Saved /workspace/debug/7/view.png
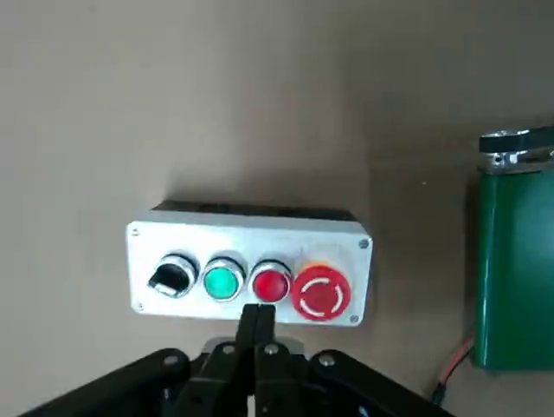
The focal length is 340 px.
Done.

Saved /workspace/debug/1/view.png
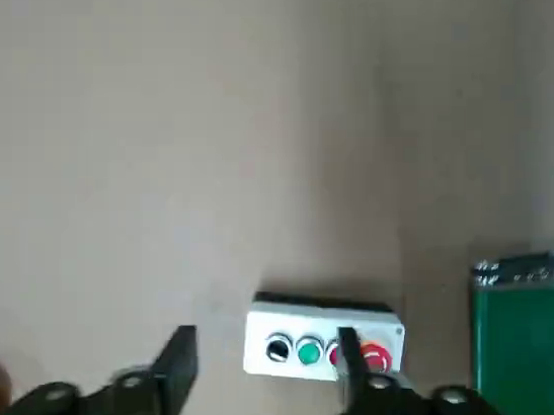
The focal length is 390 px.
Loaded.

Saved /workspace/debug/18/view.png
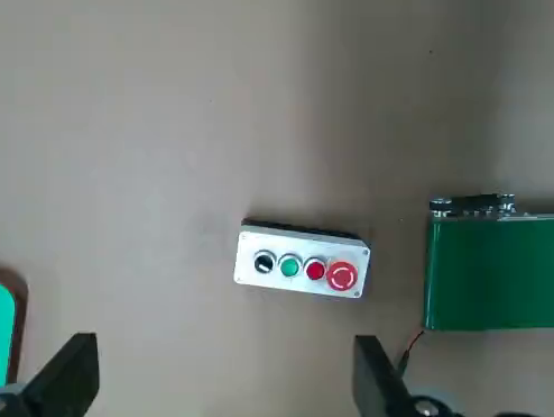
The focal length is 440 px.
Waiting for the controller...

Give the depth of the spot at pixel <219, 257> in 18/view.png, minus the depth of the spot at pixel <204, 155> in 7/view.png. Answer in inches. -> 13.7
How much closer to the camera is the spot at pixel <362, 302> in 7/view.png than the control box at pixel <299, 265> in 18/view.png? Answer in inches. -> 12.6
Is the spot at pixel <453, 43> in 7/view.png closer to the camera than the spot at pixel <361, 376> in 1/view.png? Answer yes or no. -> no
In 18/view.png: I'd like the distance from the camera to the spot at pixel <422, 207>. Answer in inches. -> 24.8
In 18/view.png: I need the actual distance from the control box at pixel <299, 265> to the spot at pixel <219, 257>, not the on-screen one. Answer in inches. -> 5.3
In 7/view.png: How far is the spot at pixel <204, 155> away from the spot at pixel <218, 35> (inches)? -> 3.7
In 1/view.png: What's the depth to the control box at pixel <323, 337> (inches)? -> 16.4
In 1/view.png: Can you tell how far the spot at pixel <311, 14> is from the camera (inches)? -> 17.6
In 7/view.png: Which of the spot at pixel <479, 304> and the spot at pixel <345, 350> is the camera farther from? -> spot at pixel <345, 350>
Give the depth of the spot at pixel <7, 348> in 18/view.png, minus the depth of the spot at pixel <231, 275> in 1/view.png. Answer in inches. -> 5.4
